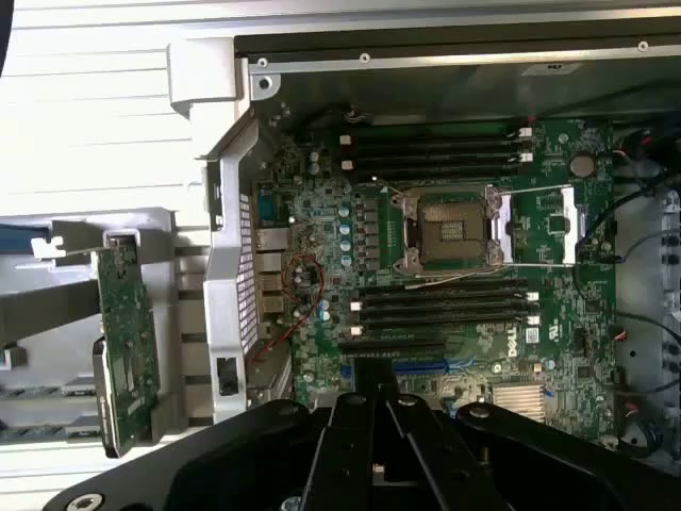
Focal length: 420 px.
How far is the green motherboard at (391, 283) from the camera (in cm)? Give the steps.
True size ≈ 29.3 cm
Edges: (270, 286), (614, 279)
Size in pixels = √((614 - 270)² + (286 - 279)²) = 344 px
Depth = focal length · true size / size in pixels = 420 · 29.3 / 344 = 35.8 cm
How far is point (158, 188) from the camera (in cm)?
37.5
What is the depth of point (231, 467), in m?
0.089
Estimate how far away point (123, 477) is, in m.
0.077
